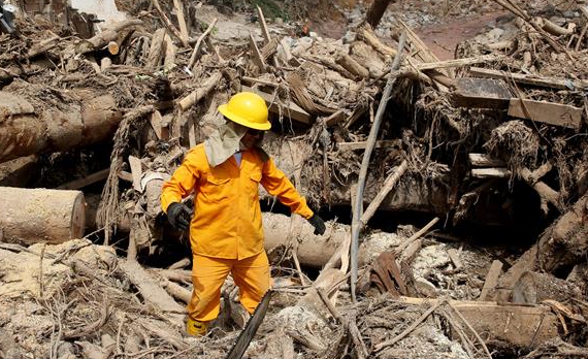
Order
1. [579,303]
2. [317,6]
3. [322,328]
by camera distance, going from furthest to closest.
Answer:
1. [317,6]
2. [579,303]
3. [322,328]

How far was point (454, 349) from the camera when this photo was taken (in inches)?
108

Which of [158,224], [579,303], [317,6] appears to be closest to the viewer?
[579,303]

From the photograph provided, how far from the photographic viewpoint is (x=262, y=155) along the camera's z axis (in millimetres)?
3946

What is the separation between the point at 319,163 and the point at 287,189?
2.14 metres

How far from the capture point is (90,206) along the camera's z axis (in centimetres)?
547

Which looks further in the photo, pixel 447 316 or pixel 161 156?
pixel 161 156

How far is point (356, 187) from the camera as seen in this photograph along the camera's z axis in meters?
6.13

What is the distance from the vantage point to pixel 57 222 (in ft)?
13.5

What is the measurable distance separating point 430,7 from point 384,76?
3220 centimetres

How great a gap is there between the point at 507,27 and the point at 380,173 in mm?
8485

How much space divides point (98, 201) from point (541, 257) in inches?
181

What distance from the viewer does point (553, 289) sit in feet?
14.2

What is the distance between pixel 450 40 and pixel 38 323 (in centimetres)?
1662

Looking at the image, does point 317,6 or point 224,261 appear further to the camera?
point 317,6

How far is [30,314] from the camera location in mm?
3292

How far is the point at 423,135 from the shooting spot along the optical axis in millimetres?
6264

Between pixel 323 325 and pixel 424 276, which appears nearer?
pixel 323 325

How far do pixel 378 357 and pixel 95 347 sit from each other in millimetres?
1744

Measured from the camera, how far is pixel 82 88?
5.88 meters

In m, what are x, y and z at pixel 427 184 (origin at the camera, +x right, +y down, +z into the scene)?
(1.58, 0.05, 6.32)

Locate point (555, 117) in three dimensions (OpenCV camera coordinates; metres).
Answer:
(2.59, -0.63, 5.38)

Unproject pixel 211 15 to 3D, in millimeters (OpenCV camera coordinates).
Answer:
(-4448, -8866, 27460)
